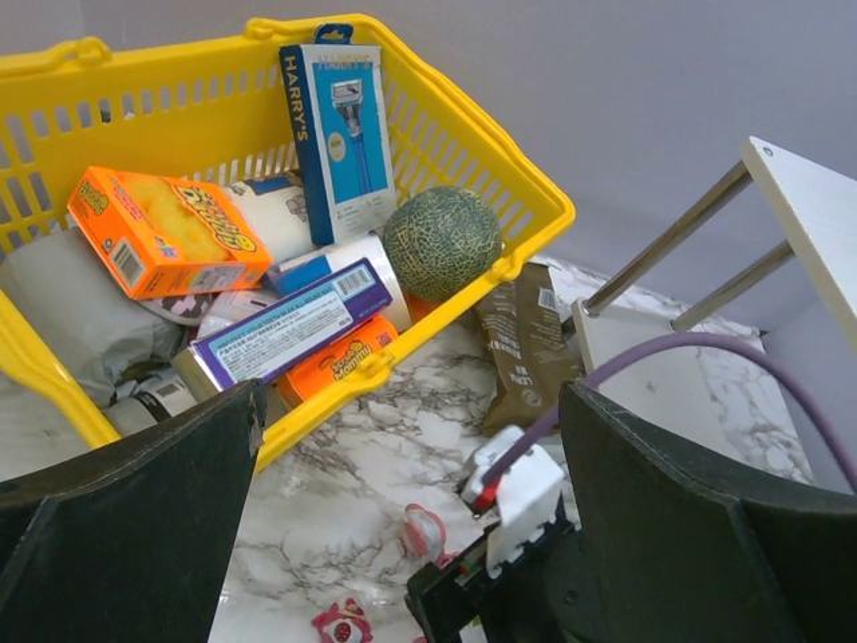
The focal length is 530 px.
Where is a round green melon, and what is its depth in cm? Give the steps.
Pixel: (442, 237)
Opposite edges: (395, 272), (489, 207)
Size in the image = sqrt((489 - 395)^2 + (272 - 207)^2) = 114 px
Real size: about 11.0 cm
Depth = focal length * real size / size in the image = 530 * 11.0 / 114 = 51.1 cm
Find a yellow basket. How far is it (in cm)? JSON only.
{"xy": [197, 110], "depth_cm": 47.0}
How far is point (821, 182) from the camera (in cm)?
52.6
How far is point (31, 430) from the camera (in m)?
0.446
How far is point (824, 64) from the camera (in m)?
0.605
